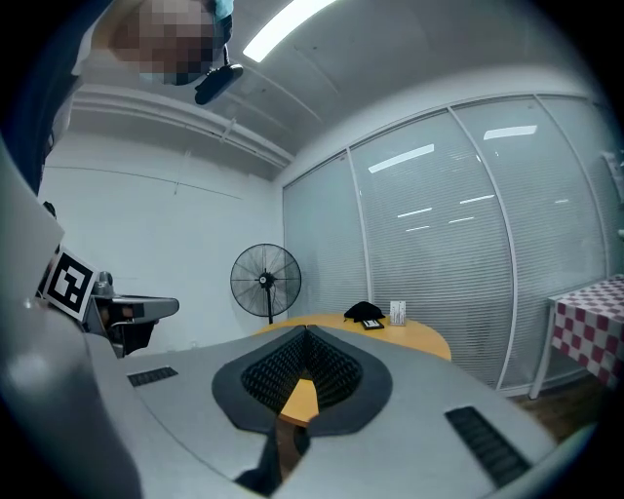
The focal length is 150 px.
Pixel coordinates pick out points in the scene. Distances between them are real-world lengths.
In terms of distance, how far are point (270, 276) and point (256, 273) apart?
0.174m

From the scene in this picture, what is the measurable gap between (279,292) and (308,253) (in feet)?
1.747

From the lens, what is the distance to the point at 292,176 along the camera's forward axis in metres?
1.965

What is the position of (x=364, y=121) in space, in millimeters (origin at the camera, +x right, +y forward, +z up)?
(575, 1272, 1422)

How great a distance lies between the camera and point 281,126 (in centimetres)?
186.0

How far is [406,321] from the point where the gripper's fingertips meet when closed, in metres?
0.949

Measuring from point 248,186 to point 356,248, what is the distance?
170.0 centimetres

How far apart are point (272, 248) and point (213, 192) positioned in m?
1.039

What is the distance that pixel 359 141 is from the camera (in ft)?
4.268

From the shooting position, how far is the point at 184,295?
1.168 metres

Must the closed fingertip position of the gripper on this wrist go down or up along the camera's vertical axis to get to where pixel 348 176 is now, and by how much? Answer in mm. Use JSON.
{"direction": "up", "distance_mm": 800}

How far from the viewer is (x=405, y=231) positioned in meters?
1.022

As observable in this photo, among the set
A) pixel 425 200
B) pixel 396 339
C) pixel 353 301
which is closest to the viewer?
pixel 396 339

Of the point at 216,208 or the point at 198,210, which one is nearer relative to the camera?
the point at 198,210

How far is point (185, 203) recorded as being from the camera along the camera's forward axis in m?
1.286

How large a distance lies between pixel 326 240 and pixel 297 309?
887 mm

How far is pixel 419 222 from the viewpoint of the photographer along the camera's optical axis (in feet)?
3.122

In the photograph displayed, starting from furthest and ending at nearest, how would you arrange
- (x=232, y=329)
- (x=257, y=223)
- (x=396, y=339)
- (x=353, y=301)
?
1. (x=257, y=223)
2. (x=232, y=329)
3. (x=353, y=301)
4. (x=396, y=339)

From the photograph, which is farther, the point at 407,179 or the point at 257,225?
the point at 257,225

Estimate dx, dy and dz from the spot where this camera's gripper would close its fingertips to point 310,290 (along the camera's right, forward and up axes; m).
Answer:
(-0.010, 1.478, -0.399)

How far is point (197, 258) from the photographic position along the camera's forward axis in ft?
4.350

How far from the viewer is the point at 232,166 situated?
176.2 centimetres

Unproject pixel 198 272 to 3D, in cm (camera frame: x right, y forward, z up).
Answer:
(-119.0, 131.3, -23.7)

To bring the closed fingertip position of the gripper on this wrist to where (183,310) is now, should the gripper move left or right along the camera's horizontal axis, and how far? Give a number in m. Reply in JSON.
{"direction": "left", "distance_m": 1.264}

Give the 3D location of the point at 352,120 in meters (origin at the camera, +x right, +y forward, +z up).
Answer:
(0.474, 1.369, 1.522)

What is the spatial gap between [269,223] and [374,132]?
5.711 ft

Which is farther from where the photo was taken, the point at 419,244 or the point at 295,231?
the point at 295,231
